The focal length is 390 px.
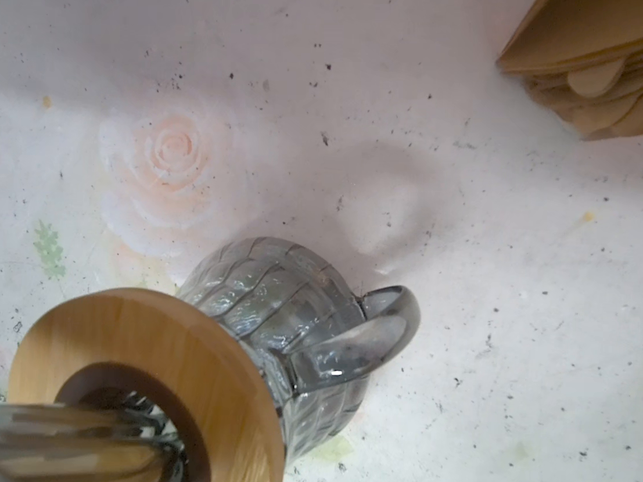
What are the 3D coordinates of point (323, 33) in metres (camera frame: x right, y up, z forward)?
(0.002, 0.092, 0.205)

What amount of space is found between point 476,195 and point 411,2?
0.09 metres

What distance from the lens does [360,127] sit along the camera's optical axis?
0.667 feet

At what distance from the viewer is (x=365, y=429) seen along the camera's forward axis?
21.4 cm

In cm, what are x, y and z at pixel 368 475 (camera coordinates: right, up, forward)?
(2.8, -13.1, 21.5)

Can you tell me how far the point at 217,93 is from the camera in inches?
8.76

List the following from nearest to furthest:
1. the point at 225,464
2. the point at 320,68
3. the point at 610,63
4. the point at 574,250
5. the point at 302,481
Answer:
the point at 225,464
the point at 610,63
the point at 574,250
the point at 320,68
the point at 302,481

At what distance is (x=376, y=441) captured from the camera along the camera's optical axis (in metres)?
0.21

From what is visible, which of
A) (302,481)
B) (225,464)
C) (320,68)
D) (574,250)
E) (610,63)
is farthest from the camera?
(302,481)

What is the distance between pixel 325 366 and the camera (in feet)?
0.40

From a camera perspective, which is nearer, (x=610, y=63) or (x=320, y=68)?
(x=610, y=63)

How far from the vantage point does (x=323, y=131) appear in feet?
0.68

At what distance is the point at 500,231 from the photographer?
0.618 feet

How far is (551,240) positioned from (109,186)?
246 mm

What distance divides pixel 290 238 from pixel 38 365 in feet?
0.41

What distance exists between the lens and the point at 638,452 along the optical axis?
6.96 inches

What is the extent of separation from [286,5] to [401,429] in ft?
0.70

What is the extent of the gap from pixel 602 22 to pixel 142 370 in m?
0.18

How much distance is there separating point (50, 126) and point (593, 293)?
0.31 meters

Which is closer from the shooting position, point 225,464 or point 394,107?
point 225,464

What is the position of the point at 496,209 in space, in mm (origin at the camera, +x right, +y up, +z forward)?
(84, 13, 188)

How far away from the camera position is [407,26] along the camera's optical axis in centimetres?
19.4

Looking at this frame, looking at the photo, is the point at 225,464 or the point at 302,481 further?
the point at 302,481
